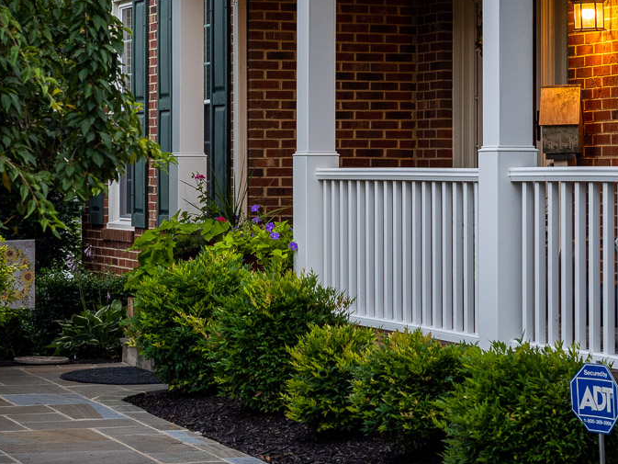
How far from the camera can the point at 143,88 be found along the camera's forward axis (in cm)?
1344

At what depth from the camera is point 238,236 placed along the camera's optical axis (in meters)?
9.65

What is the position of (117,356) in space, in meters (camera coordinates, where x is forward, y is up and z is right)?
(12.10, -1.16, -1.79)

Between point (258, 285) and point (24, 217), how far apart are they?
4.00 m

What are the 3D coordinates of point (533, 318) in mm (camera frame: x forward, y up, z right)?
(6855, -448, 1166)

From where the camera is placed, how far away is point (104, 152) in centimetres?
499

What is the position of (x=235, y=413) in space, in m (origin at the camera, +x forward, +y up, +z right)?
(8.76, -1.21, -0.49)

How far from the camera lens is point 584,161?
957cm

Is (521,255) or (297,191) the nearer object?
(521,255)

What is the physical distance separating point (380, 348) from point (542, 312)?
936 millimetres

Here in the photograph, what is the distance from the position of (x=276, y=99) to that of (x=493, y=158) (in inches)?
191

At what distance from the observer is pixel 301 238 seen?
358 inches

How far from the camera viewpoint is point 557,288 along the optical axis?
675 centimetres

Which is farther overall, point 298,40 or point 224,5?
point 224,5

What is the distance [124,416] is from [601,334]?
11.1ft

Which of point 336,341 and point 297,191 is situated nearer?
point 336,341

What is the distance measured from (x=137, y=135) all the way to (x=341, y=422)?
2882mm

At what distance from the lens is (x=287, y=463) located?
7357 mm

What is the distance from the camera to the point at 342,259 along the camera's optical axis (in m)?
8.72

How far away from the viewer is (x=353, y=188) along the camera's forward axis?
8627mm

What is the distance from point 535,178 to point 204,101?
17.3 feet

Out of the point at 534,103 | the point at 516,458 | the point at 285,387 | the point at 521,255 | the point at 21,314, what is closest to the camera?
the point at 516,458

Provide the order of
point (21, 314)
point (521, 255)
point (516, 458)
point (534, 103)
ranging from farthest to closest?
point (21, 314) > point (534, 103) > point (521, 255) > point (516, 458)
